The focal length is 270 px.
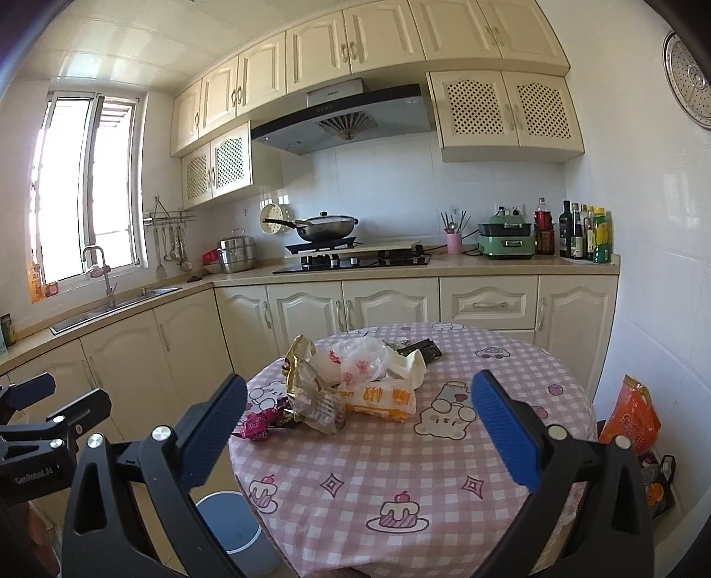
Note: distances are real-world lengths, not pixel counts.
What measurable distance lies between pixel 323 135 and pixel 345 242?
2.174 feet

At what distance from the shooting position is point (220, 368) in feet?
4.849

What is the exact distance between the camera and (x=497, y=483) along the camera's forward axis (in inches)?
8.02

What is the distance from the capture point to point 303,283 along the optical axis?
1.242 metres

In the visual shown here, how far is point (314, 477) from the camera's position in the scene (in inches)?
9.91

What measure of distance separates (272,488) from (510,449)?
26.5 cm

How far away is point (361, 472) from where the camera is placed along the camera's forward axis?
25.5cm

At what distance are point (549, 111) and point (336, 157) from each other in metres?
1.331

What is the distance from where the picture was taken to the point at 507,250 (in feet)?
3.385

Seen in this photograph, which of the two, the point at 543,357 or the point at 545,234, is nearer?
the point at 543,357

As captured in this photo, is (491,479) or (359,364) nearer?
(491,479)

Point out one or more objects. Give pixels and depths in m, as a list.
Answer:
- round table (445, 489): 0.214 m

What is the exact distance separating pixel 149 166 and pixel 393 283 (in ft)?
6.317

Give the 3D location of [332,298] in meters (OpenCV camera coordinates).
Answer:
(-0.116, 0.002, 1.214)

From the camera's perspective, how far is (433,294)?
106.3cm

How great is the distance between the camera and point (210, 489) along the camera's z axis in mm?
860

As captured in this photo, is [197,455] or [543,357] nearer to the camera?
[197,455]

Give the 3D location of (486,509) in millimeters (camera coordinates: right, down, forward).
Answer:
(120, 197, 176)
